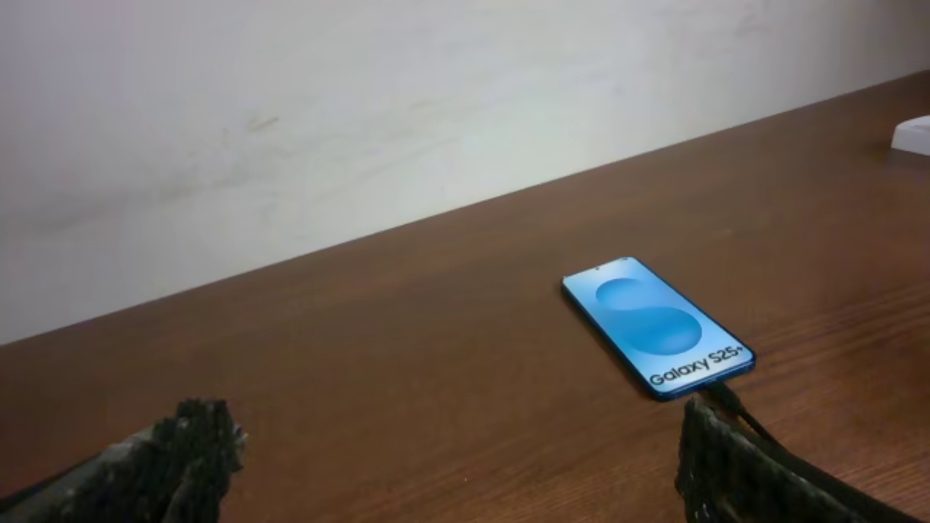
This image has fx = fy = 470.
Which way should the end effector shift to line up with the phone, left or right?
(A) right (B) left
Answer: A
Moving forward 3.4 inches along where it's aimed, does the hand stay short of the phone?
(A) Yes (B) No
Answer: A
